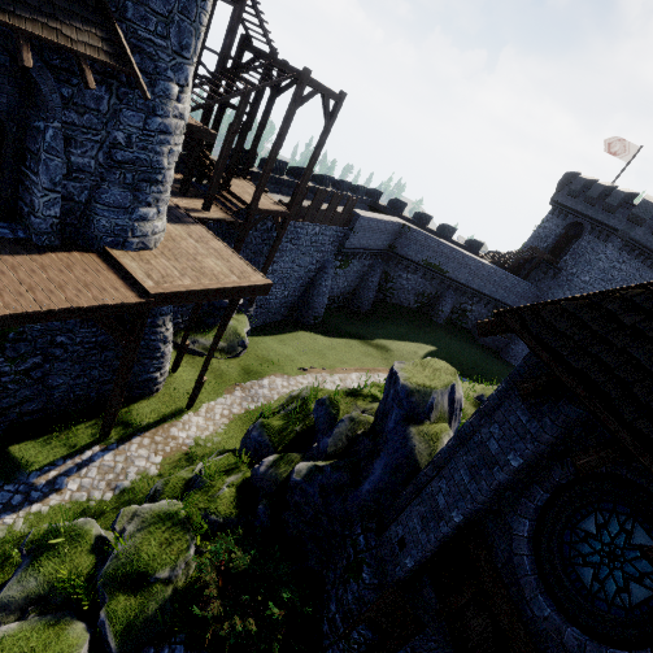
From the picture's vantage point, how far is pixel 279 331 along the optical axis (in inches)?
1146

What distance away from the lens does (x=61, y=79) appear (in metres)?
9.14

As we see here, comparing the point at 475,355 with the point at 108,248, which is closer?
the point at 108,248

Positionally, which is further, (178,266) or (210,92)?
(210,92)

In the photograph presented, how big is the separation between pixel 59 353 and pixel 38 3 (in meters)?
8.56

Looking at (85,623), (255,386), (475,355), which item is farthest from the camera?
(475,355)

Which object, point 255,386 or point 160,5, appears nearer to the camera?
point 160,5

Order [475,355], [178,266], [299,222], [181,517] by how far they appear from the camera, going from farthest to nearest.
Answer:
[475,355] → [299,222] → [178,266] → [181,517]

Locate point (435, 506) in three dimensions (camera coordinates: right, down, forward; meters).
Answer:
(2.01, 3.35, 7.57)

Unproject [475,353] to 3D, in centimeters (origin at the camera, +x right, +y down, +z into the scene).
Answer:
(1362, 265, 3876)

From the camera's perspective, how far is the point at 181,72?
11.1 metres

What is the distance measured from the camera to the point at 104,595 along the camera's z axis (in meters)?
7.68

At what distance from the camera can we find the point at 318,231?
28.2 meters

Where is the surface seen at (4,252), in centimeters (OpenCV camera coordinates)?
(-763, -173, 961)

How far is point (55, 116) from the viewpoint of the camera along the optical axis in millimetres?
9364

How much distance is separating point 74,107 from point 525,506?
1220cm

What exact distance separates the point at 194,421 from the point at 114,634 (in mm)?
8878

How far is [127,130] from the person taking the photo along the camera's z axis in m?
10.7

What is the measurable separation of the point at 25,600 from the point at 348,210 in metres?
26.6

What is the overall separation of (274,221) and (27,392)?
13.9 metres

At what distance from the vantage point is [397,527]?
8.27 meters

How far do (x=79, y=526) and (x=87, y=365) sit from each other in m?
5.69

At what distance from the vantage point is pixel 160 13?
9934mm
